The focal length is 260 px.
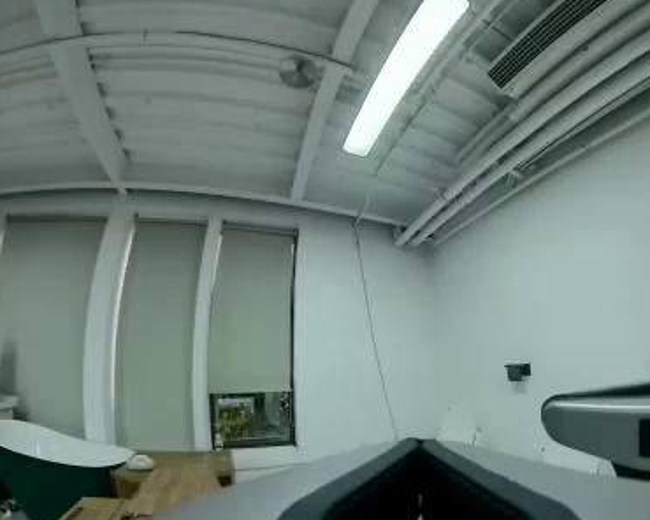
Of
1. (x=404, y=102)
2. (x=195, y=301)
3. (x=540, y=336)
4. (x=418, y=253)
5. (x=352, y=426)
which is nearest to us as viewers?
(x=540, y=336)

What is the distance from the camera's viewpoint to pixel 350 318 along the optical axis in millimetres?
2532

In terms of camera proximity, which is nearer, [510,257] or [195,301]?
[510,257]

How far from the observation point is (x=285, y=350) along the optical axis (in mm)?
2373

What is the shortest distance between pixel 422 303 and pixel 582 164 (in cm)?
201.5

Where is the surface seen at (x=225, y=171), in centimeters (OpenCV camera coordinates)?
(-93.8, -82.9, 257.2)

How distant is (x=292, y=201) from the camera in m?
2.672

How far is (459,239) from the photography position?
2.524 metres

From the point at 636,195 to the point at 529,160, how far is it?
33.52 inches

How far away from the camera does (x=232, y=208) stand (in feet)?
8.930

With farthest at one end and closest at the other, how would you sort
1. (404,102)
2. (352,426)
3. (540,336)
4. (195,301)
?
(195,301)
(352,426)
(404,102)
(540,336)

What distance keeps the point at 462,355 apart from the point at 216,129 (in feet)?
9.527

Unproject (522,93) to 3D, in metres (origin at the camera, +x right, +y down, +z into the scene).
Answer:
(1.128, -1.132, 1.285)

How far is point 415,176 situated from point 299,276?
1.457 m

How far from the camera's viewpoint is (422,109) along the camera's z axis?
173.0cm

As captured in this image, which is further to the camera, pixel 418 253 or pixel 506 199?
pixel 418 253

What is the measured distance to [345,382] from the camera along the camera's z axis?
2279mm

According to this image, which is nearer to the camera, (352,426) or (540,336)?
(540,336)

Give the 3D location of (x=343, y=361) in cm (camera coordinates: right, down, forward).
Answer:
(14.0, 92.4, 235.3)

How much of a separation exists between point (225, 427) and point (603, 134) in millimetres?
3726

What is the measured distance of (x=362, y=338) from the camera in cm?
247.4

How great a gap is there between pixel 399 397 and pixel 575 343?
1.679m

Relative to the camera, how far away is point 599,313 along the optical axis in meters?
1.020
